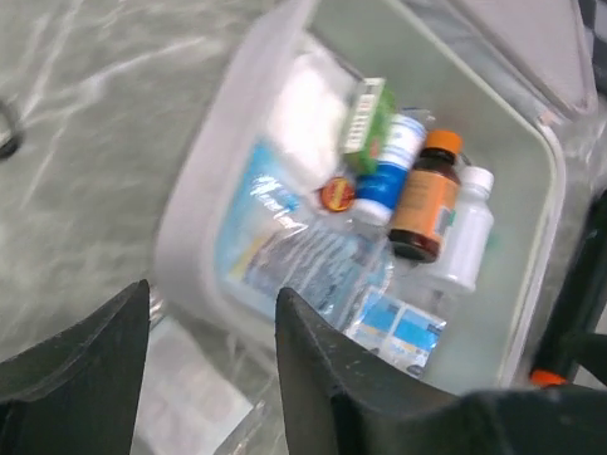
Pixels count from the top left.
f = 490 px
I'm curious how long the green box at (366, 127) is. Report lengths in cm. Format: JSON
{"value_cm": 6.6}
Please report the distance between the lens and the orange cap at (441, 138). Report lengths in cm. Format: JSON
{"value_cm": 37.5}
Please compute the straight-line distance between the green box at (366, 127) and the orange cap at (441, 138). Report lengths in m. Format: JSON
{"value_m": 0.082}
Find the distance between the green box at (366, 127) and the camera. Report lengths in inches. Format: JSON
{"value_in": 13.1}
